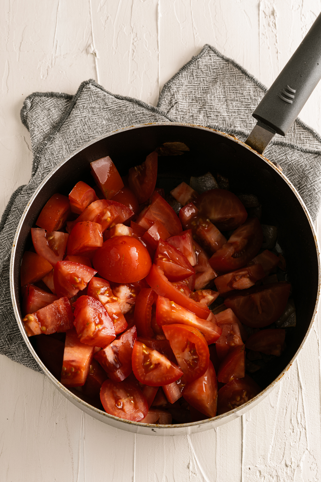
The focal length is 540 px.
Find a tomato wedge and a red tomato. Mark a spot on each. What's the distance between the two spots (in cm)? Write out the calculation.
Tomato wedge: pixel (188, 350), depth ~ 35.7 cm
Red tomato: pixel (260, 304), depth ~ 39.4 cm
Offset across the image ~ 6.0 cm
Depth offset = 39.4 - 35.7 = 3.7 cm
Distance = sqrt(offset across the image**2 + depth offset**2) = sqrt(6.0**2 + 3.7**2) = 7.0 cm
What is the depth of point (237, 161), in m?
0.407
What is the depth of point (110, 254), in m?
0.374
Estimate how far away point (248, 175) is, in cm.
41.1
